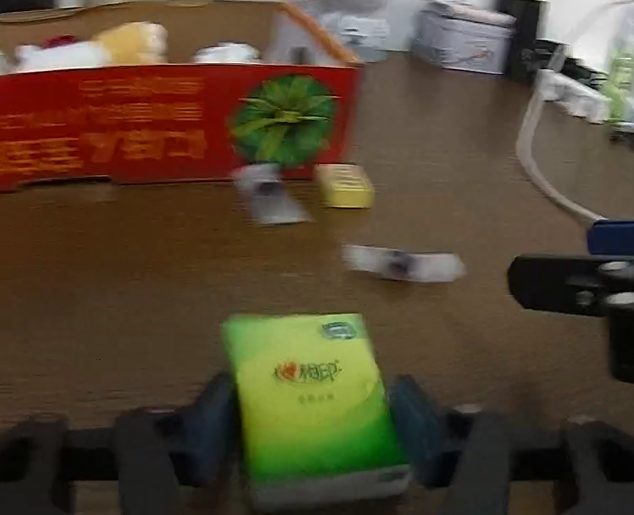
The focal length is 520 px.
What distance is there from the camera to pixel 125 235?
0.773ft

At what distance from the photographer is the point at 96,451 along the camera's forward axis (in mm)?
88

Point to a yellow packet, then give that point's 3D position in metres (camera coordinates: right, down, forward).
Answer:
(345,187), at (0.015, -0.038, 0.276)

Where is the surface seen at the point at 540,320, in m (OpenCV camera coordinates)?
(0.102, 0.029, 0.221)

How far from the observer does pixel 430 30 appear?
0.60 meters

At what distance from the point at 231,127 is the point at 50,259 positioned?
11.6 centimetres

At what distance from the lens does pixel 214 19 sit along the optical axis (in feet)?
1.40

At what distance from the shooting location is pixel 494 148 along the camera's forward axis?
15.33 inches

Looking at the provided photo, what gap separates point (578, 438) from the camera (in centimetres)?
8.0

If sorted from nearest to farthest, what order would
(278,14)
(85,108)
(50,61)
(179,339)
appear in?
(179,339), (85,108), (50,61), (278,14)

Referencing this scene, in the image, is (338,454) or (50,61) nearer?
(338,454)

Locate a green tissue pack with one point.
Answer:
(316, 399)

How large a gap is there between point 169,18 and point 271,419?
0.40 m

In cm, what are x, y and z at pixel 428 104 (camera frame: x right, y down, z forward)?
(10.2, -14.0, 45.6)

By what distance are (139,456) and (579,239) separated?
0.937 feet

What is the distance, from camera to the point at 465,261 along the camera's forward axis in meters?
0.25

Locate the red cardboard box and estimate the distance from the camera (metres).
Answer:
(90,134), 0.248 metres

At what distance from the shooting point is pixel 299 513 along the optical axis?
0.440 feet

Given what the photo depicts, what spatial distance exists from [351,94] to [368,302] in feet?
0.40

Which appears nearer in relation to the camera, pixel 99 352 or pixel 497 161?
pixel 99 352
